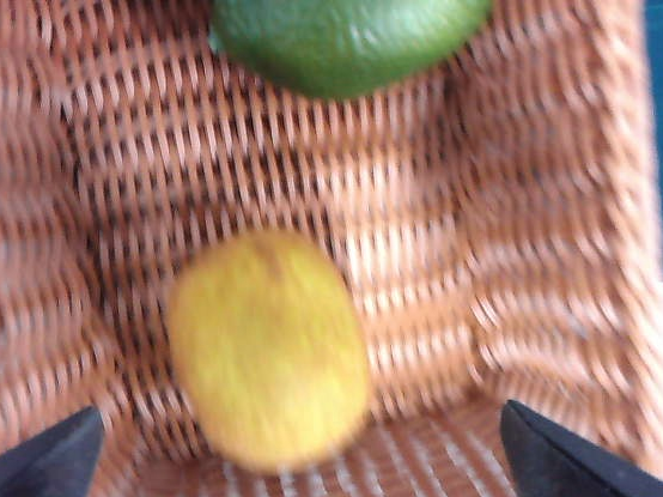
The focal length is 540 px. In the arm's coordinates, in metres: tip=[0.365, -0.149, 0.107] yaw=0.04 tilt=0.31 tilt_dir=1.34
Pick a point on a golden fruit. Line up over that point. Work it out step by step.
Golden fruit: at (268, 350)
Where the gripper would land: (299, 392)
Error right in the image: about -0.009 m
Error up in the image: about 0.011 m
Image right, in the arm's axes = (cos(yaw), sin(yaw)) = (cos(0.04), sin(0.04)) = (0.999, 0.040)
Image up, in the arm's axes = (-sin(yaw), cos(yaw)) = (-0.040, 0.999)
Move = error right * image right + error up * image up = -0.009 * (0.999, 0.040) + 0.011 * (-0.040, 0.999) = (-0.009, 0.011) m
Goal = tip + move = (0.365, -0.149) + (-0.009, 0.011) = (0.356, -0.138) m
Distance to move = sqrt((-0.009)^2 + 0.011^2) = 0.014 m
Lined up before the move (within 0.02 m)? 0.014 < 0.02, so yes
